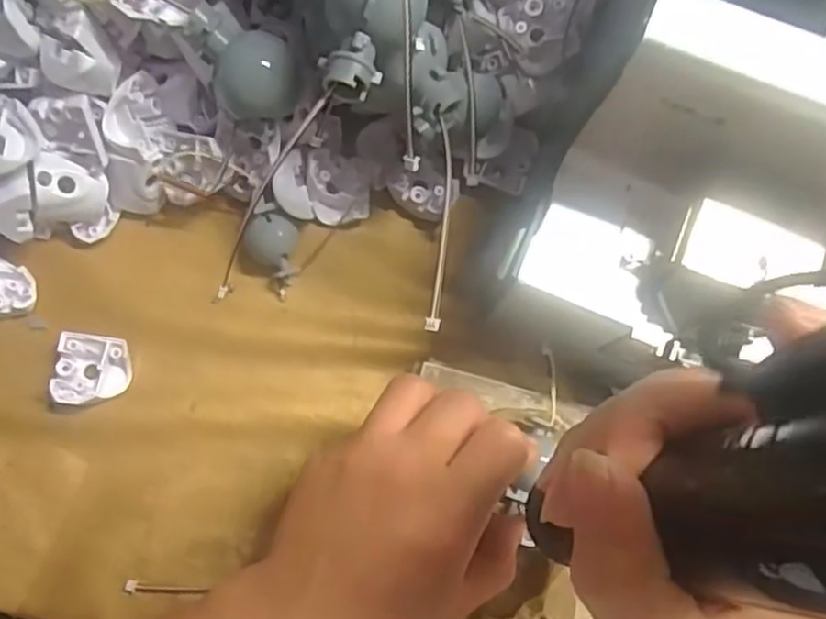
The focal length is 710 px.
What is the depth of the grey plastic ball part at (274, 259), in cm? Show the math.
Opposite edges: (281, 212), (281, 298)
Physical size ≈ 4.0 cm
Apparent size = 298 − 212 = 86 px
Depth = focal length × physical size / apparent size = 710 × 4.0 / 86 = 33.0 cm
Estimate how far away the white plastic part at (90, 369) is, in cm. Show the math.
Opposite edges: (53, 369), (132, 369)
Physical size ≈ 3.6 cm
Apparent size = 132 − 53 = 79 px
Depth = focal length × physical size / apparent size = 710 × 3.6 / 79 = 32.4 cm
